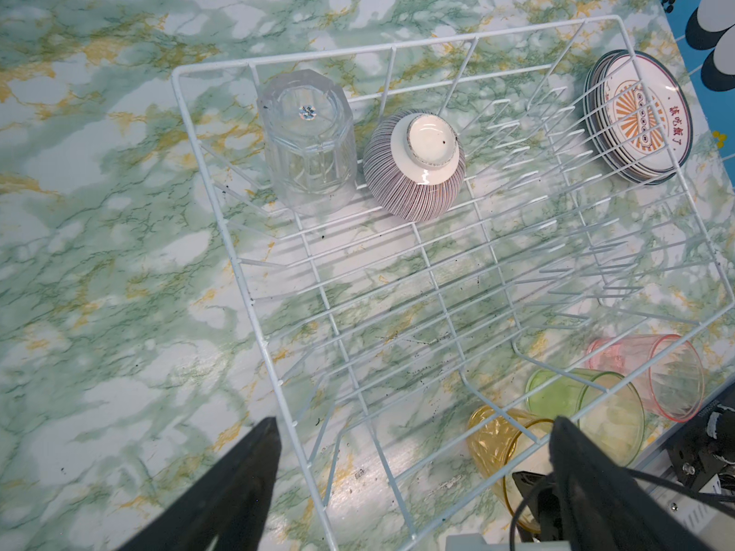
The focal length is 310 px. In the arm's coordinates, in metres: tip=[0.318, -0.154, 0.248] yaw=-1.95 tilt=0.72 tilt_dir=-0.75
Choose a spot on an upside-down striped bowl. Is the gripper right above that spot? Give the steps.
Upside-down striped bowl: at (413, 167)
Where the gripper would land: (339, 356)
Offset right in the image: about 0.055 m
Offset up in the image: about 0.165 m
Image right, in the arm's axes = (cos(yaw), sin(yaw)) = (cos(-1.95), sin(-1.95)) = (-0.370, -0.929)
Image up, in the arm's axes = (-sin(yaw), cos(yaw)) = (0.929, -0.370)
Move = offset right * image right + offset up * image up = 0.055 * (-0.370, -0.929) + 0.165 * (0.929, -0.370) = (0.133, -0.112) m
New position = tip + move = (0.318, -0.154) + (0.133, -0.112) = (0.451, -0.266) m
Distance to move = sqrt(0.133^2 + (-0.112)^2) = 0.174 m
Lined up (within 0.02 m)? 0.174 >= 0.02, so no
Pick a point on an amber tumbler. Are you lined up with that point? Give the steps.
Amber tumbler: at (496, 439)
Where the gripper would land: (339, 356)
Offset right in the image: about 0.143 m
Offset up in the image: about -0.071 m
Image right, in the arm's axes = (cos(yaw), sin(yaw)) = (cos(-1.95), sin(-1.95)) = (-0.370, -0.929)
Image up, in the arm's axes = (-sin(yaw), cos(yaw)) = (0.929, -0.370)
Move = offset right * image right + offset up * image up = 0.143 * (-0.370, -0.929) + (-0.071) * (0.929, -0.370) = (-0.119, -0.107) m
New position = tip + move = (0.318, -0.154) + (-0.119, -0.107) = (0.199, -0.261) m
Distance to move = sqrt((-0.119)^2 + (-0.107)^2) = 0.160 m
Lined up (within 0.02 m)? 0.160 >= 0.02, so no
